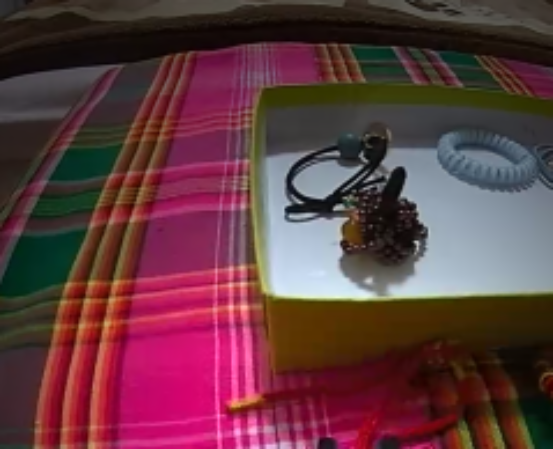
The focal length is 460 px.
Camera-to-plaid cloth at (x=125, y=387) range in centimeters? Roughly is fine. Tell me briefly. The depth is 14 centimeters.
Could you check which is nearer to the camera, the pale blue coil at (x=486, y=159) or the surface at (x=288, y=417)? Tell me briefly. The surface at (x=288, y=417) is nearer the lens.
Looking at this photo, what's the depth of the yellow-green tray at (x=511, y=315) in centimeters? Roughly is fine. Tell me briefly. Around 12 centimeters.
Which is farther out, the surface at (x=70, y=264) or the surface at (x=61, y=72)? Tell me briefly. The surface at (x=61, y=72) lies farther out.
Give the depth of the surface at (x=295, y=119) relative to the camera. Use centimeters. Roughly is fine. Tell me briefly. Maybe 24 centimeters.
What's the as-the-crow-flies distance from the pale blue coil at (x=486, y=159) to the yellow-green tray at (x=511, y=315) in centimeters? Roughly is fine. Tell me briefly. It comes to 14 centimeters.
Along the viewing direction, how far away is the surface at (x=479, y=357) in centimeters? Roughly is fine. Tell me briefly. Estimated at 14 centimeters.
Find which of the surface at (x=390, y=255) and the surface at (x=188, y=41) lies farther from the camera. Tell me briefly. Farther: the surface at (x=188, y=41)
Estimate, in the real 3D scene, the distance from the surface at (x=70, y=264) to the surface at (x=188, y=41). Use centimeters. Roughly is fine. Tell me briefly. Looks like 39 centimeters.
